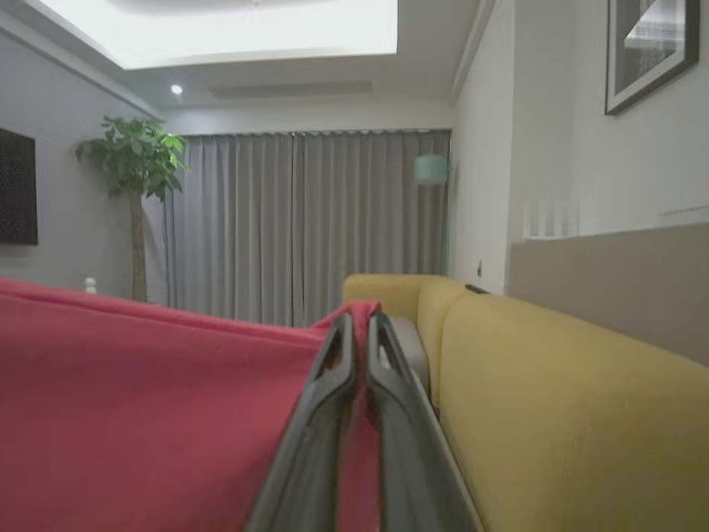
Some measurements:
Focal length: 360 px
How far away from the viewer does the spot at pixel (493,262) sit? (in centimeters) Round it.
191 centimeters
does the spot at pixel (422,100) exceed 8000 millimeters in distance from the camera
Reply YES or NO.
NO
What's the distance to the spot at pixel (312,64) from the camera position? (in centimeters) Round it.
307 centimeters
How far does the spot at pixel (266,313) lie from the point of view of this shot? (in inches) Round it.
150 inches
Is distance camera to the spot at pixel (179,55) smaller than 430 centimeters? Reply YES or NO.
YES
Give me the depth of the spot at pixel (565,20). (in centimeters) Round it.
166 centimeters
